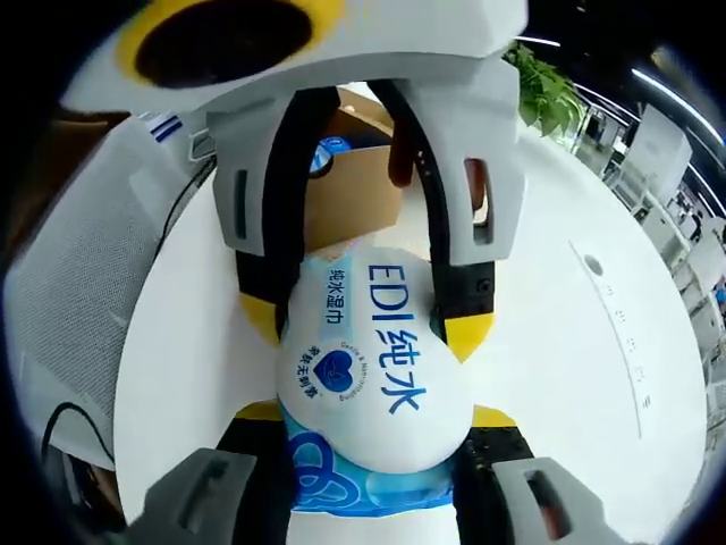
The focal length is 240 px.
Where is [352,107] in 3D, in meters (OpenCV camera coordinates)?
(-0.043, -0.349, 0.352)

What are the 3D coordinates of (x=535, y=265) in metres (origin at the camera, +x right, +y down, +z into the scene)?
(0.182, -0.031, 0.226)

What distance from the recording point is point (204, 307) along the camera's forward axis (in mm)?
178

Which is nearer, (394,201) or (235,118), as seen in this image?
(235,118)

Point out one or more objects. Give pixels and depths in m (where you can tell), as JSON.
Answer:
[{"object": "chair", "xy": [57, 307]}, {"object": "green plant", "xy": [547, 97]}, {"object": "brown cardboard shoe box", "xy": [354, 199], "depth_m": 0.190}]

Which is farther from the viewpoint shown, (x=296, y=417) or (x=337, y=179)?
(x=337, y=179)

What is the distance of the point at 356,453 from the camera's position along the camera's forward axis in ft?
0.217

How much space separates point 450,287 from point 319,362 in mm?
53

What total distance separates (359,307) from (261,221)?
5.1 cm

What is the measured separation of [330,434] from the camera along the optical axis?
7.0cm

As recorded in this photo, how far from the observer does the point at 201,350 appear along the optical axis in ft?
0.511

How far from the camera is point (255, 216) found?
0.070m

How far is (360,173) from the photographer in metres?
0.172

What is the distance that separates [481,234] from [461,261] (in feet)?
0.036

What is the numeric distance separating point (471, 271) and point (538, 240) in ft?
0.846

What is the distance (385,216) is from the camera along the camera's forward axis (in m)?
0.224

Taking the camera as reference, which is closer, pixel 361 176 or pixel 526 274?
pixel 361 176

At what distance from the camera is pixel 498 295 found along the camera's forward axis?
0.200 m
